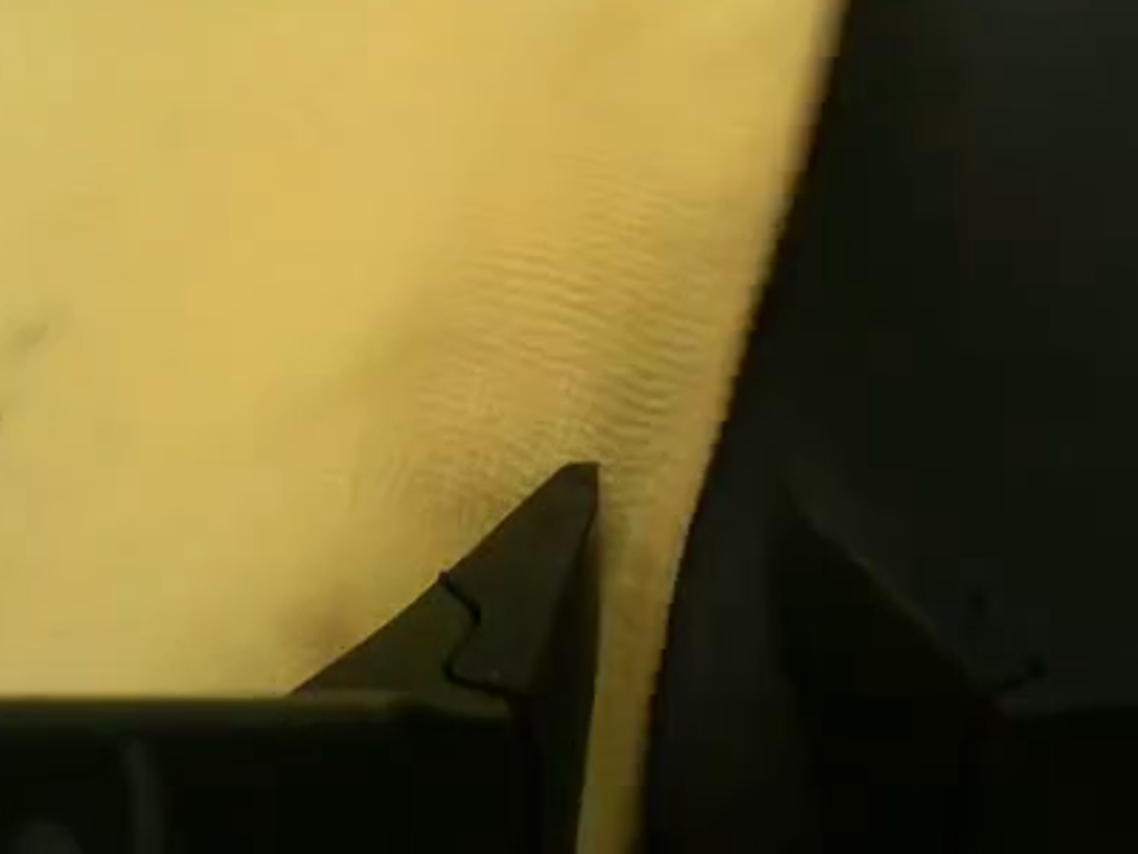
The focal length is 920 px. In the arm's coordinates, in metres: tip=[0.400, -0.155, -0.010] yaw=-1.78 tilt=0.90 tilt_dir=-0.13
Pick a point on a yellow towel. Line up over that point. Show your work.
Yellow towel: pixel (237, 172)
Where the gripper would land: (686, 513)
Offset right in the picture ≈ -0.063 m
Offset up in the picture ≈ 0.053 m
Picture right, in the arm's axes = (cos(yaw), sin(yaw)) = (cos(-1.78), sin(-1.78)) = (-0.208, -0.978)
Picture up, in the arm's axes = (-sin(yaw), cos(yaw)) = (0.978, -0.208)
Move = offset right * picture right + offset up * picture up = -0.063 * (-0.208, -0.978) + 0.053 * (0.978, -0.208) = (0.065, 0.051) m
Target = tip + move = (0.400, -0.155) + (0.065, 0.051) = (0.465, -0.104) m
Distance to move = sqrt(0.065^2 + 0.051^2) = 0.083 m
Lined up before moving (within 0.02 m)? 0.083 >= 0.02, so no
